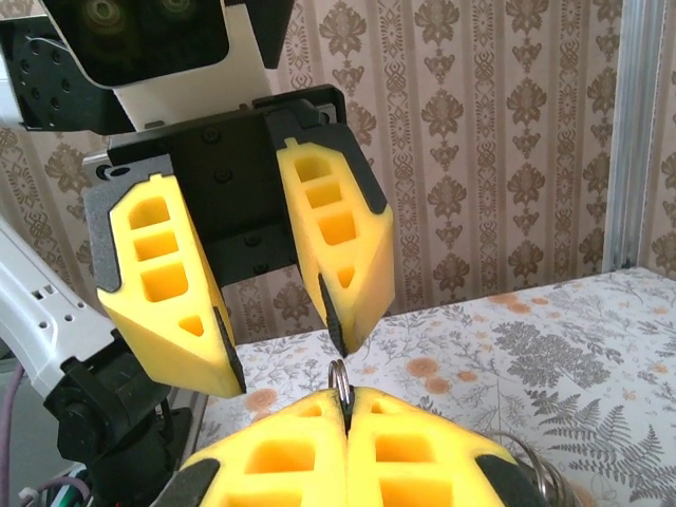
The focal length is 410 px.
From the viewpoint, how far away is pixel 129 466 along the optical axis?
0.36 metres

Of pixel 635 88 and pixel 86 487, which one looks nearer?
pixel 86 487

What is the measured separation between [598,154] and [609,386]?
442 mm

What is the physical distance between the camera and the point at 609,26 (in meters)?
0.64

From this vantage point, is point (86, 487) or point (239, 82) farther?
point (86, 487)

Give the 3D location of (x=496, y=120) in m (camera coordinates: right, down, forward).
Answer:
(0.252, -0.214, 0.664)

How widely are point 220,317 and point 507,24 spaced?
69.6 centimetres

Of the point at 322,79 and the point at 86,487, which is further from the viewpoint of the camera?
the point at 322,79

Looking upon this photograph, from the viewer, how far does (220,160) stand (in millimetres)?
145

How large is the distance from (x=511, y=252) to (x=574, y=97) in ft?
0.90

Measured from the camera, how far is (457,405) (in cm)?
44.4

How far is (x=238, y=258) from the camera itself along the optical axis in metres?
0.17

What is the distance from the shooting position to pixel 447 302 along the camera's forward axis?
2.468 feet

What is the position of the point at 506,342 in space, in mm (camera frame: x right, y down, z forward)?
(217, 117, 538)

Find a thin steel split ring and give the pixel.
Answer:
(339, 378)

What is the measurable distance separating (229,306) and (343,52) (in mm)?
441

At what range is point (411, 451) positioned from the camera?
0.07m

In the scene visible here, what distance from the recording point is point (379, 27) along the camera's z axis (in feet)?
1.96
